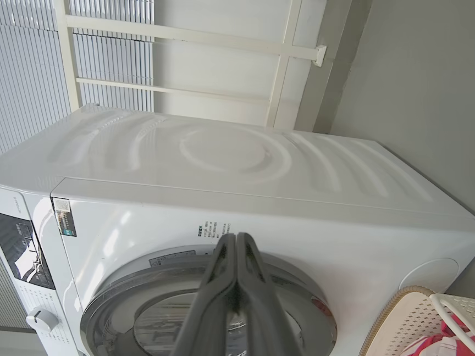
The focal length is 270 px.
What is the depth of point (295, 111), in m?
1.24
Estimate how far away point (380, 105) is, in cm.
79.8
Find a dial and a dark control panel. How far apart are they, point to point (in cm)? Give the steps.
Dial: at (41, 319), depth ≈ 52.1 cm
Dark control panel: at (20, 247), depth ≈ 43.6 cm
Difference across the image ≈ 16.2 cm
Depth difference = 52.1 − 43.6 = 8.5 cm
Straight-line distance = √(difference across the image² + depth difference²) = √(16.2² + 8.5²) = 18.3 cm
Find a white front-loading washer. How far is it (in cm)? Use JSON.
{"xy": [234, 159], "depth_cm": 53.3}
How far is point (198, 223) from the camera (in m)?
0.40
